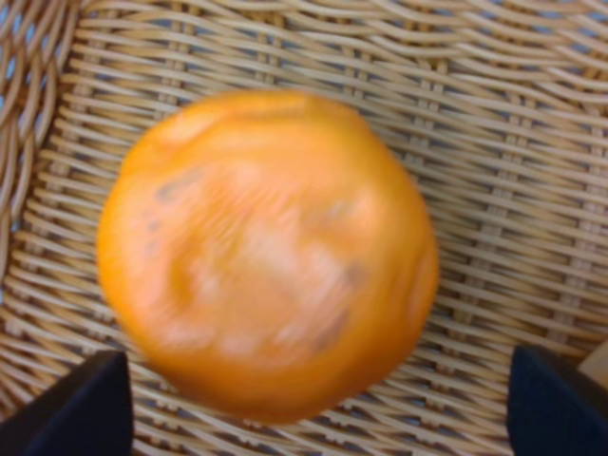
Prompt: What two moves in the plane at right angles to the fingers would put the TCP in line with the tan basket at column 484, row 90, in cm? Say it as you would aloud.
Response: right: five centimetres and up: five centimetres

